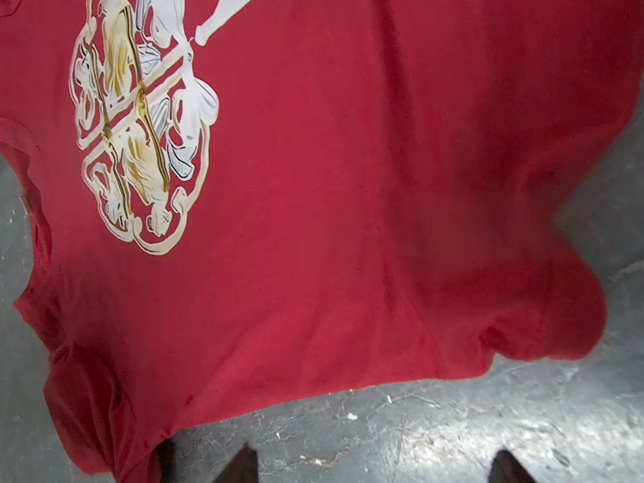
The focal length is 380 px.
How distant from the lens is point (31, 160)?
1.336 ft

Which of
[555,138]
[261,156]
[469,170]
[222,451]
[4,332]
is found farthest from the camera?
[4,332]

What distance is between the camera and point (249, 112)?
22.0cm

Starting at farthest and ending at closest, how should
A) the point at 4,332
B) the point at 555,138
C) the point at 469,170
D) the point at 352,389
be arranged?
the point at 4,332
the point at 352,389
the point at 469,170
the point at 555,138

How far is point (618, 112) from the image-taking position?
0.369ft

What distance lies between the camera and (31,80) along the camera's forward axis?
39.3 cm

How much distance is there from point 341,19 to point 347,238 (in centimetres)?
9.5

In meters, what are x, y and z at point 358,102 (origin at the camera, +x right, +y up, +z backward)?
(0.018, 0.060, -0.175)

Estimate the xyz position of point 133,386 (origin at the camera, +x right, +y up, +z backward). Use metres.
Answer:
(-0.148, -0.110, -0.327)

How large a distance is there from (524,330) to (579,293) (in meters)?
0.023

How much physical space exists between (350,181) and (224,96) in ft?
0.330

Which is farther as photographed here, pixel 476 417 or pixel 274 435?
pixel 274 435

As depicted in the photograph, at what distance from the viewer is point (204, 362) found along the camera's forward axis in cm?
26.6

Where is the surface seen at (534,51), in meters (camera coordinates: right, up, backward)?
(0.077, 0.065, -0.127)

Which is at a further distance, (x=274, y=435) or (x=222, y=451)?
(x=222, y=451)

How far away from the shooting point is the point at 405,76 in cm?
15.9

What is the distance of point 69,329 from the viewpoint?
1.287 feet

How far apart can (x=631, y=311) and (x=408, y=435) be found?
0.360 ft

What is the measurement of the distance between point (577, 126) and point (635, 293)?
0.058 m

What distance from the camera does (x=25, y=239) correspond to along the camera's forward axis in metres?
0.456

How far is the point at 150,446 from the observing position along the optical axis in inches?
12.05

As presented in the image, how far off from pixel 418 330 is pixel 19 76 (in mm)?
443

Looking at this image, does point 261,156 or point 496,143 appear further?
point 261,156
